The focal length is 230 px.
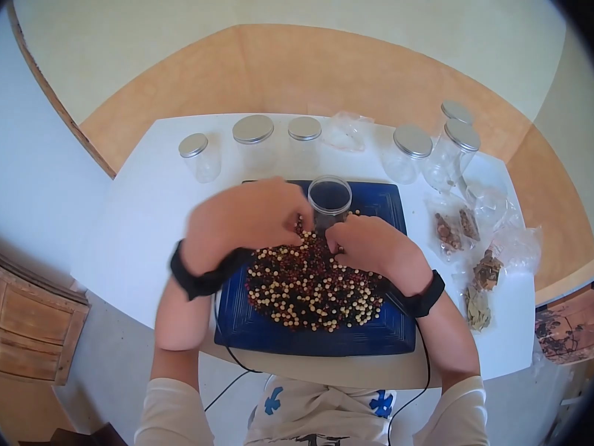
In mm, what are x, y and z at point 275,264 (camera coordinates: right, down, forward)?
(-35, 67, 366)

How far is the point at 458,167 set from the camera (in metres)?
0.45

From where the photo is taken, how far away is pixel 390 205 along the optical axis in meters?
0.41

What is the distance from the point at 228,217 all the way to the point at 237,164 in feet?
1.13

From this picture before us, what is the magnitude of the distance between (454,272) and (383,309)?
170 millimetres

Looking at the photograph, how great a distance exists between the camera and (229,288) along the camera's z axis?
0.35 m

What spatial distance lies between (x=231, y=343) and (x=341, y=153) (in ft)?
1.44

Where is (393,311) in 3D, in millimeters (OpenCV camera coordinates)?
(157, 140, 323)

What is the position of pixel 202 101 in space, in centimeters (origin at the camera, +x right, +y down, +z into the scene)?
(-56.0, -73.9, 115.7)

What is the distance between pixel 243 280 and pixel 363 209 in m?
0.25

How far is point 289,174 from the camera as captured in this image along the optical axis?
1.566ft

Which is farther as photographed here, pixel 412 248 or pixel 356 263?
pixel 356 263

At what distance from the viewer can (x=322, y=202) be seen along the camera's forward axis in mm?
406

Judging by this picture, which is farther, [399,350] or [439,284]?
[399,350]

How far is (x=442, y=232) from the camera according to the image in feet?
1.24

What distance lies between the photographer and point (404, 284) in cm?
24.1

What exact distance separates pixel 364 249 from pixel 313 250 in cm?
11.5

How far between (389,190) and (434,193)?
124mm

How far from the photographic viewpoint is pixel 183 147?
408 millimetres

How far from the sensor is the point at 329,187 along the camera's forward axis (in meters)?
0.40
